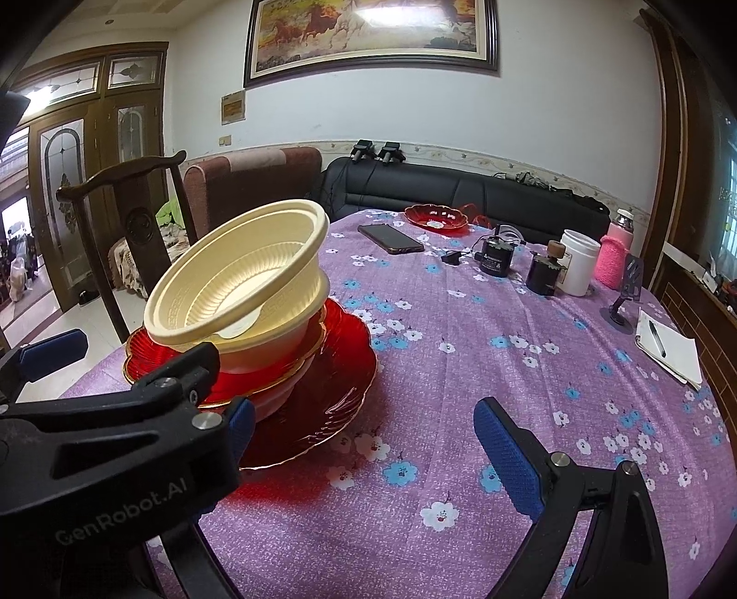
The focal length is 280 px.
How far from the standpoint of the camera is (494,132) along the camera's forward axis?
128.5 cm

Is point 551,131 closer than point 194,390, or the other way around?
point 194,390

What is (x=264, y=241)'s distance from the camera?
229 millimetres

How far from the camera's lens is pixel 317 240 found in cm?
15.0

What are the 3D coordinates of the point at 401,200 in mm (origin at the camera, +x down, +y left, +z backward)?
(-657, -213, -1476)

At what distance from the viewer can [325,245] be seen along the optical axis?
0.515 meters

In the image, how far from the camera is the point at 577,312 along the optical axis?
1.187ft

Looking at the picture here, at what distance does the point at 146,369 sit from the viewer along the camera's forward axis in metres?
0.162

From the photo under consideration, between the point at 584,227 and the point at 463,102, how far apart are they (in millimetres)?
1015

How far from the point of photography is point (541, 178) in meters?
1.312

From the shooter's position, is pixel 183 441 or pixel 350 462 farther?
pixel 350 462

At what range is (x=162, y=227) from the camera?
1.985 meters

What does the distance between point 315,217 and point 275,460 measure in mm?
155

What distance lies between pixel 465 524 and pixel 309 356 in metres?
0.157

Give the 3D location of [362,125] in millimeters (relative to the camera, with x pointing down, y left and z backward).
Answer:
(-1280, 9, -1560)

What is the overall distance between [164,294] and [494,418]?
22.5 centimetres

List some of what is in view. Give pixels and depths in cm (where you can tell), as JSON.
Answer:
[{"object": "pink bottle", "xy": [615, 256]}, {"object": "small red dish", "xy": [435, 218], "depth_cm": 71.1}, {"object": "larger red plate", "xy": [323, 415], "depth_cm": 19.2}, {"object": "purple flowered tablecloth", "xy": [507, 378], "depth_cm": 26.3}, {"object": "white cup", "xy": [578, 263], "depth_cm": 39.3}, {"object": "phone", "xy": [390, 238], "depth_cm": 55.8}]

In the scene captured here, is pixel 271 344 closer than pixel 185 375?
No
